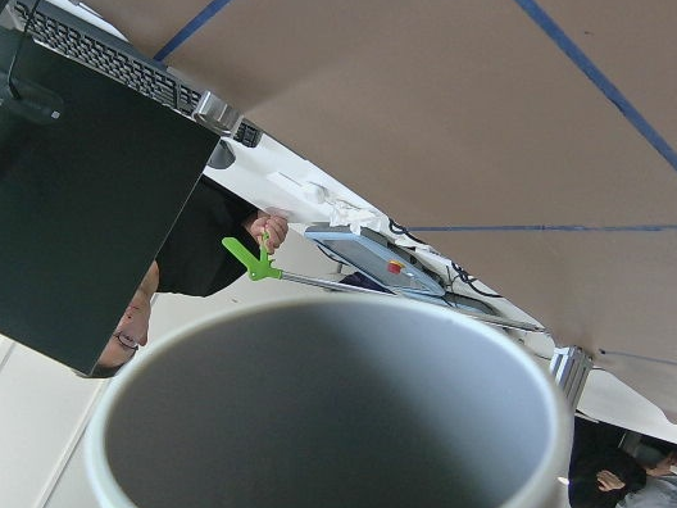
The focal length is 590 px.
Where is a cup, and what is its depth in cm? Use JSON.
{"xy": [321, 426], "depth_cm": 15.4}
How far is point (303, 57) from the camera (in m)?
0.529
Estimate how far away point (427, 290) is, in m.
1.370
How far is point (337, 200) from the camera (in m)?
1.162
